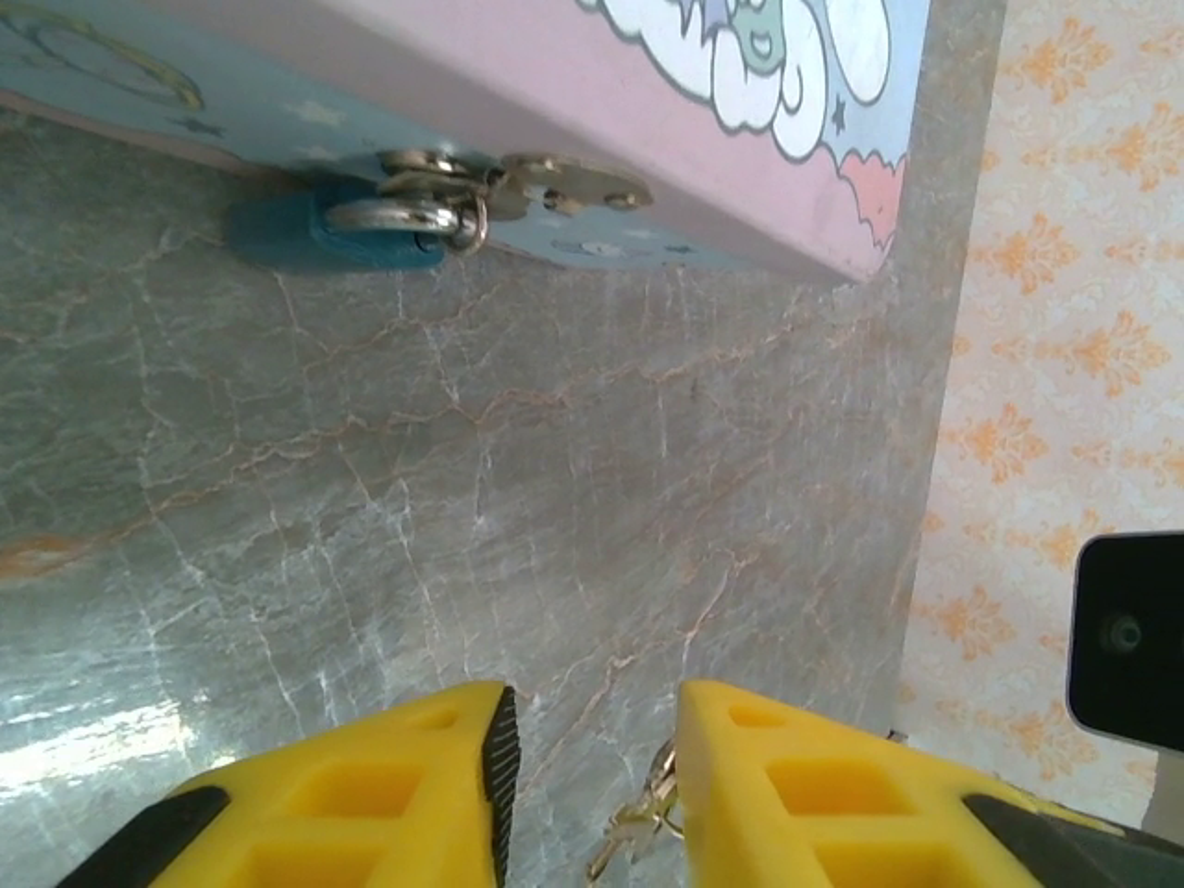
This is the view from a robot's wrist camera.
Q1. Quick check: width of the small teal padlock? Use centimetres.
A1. 1.4 centimetres.

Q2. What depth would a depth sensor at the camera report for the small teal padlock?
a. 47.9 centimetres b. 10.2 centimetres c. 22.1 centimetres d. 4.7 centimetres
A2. b

